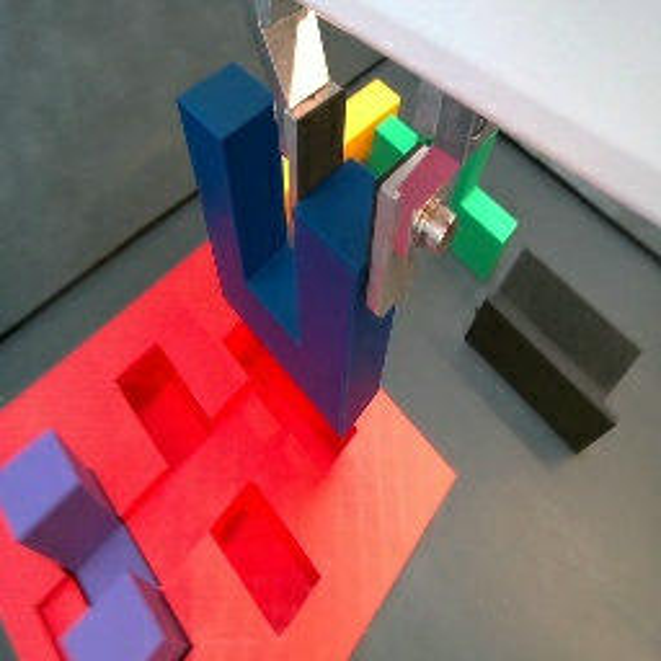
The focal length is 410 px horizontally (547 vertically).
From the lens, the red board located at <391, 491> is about 10 in away.
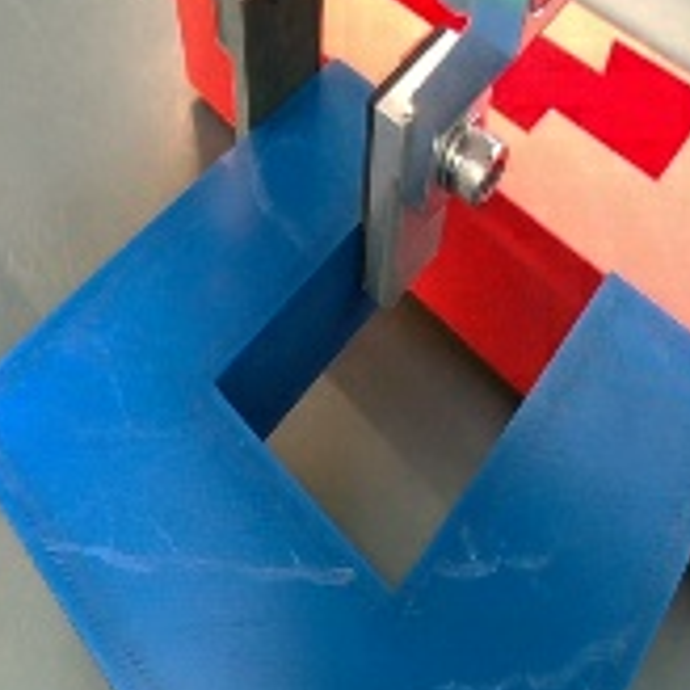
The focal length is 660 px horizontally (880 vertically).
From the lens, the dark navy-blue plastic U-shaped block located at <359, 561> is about 4 in away.
